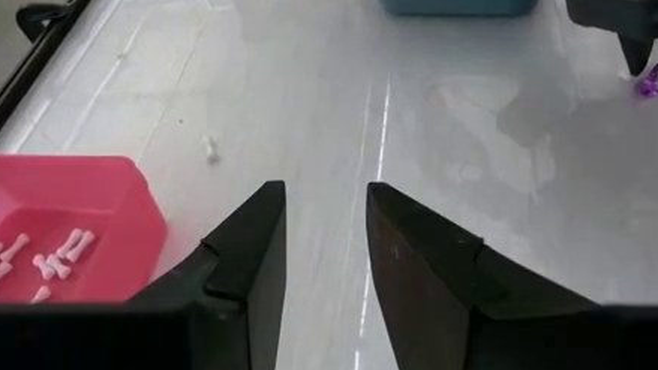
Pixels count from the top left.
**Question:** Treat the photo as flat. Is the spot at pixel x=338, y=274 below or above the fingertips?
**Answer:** below

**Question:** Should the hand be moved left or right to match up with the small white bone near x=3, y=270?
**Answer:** left

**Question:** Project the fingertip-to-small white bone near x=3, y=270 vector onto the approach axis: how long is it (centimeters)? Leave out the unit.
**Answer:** 21.3

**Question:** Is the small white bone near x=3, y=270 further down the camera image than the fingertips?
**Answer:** yes

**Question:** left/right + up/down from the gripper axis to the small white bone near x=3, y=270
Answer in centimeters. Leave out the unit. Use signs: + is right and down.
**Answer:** [-22.7, 18.2]

